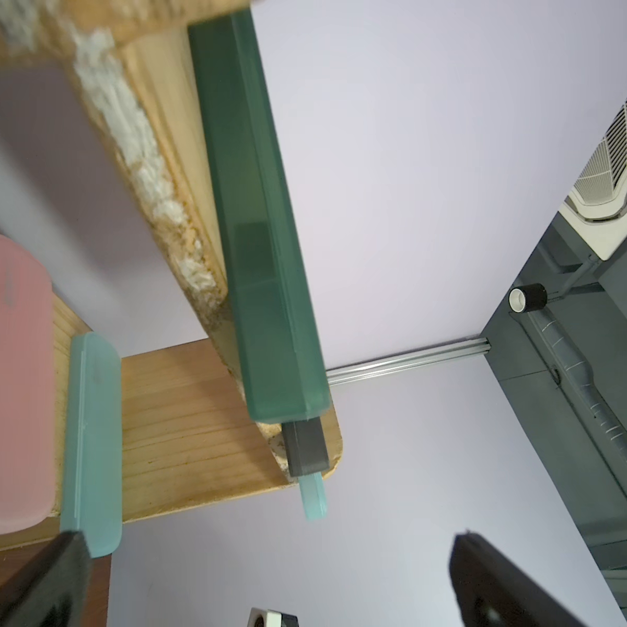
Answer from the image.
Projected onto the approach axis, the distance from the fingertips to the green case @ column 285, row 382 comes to 1.2 in.
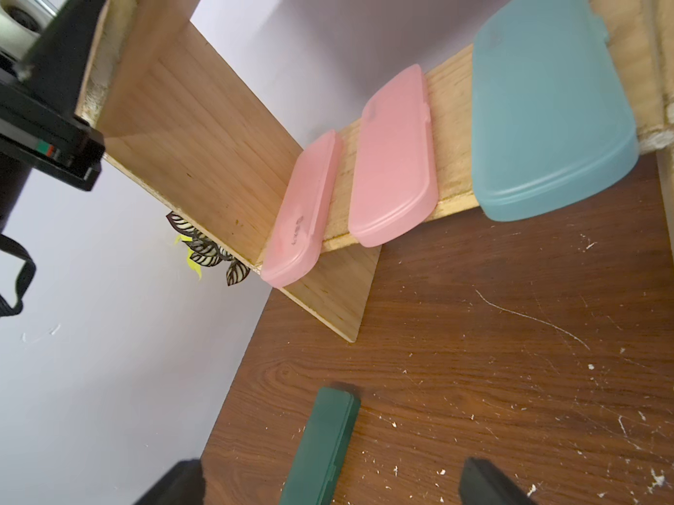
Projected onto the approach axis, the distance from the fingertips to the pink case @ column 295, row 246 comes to 9.8 in.
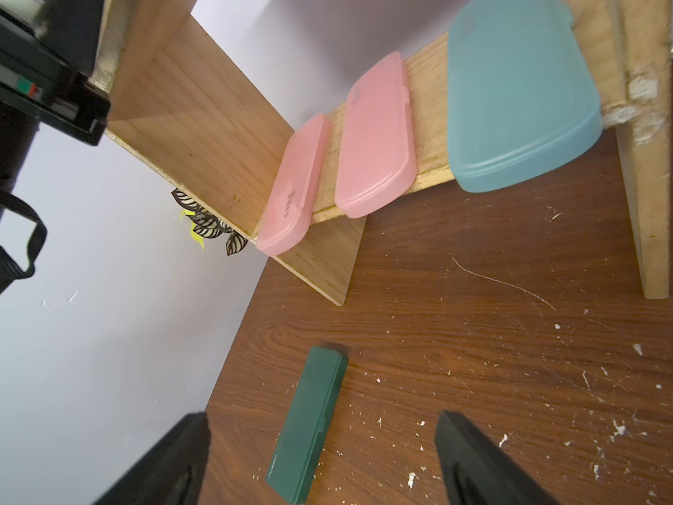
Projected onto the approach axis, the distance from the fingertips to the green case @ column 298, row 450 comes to 8.0 in.
